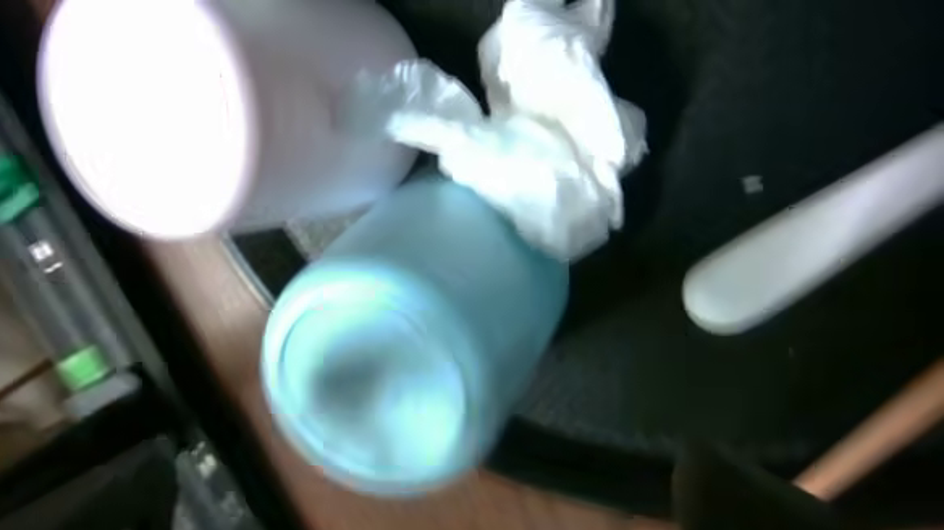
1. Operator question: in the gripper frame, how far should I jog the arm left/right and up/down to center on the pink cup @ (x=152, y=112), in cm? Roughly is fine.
You'd move 6 centimetres to the left and 6 centimetres up.
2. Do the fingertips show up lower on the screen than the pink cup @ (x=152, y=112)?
Yes.
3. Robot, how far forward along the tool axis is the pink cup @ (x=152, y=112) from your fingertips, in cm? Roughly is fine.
4 centimetres ahead.
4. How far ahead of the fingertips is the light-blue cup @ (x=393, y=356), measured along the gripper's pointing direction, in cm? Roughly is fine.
Around 2 centimetres forward.
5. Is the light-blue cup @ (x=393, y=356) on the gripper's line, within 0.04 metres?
Yes
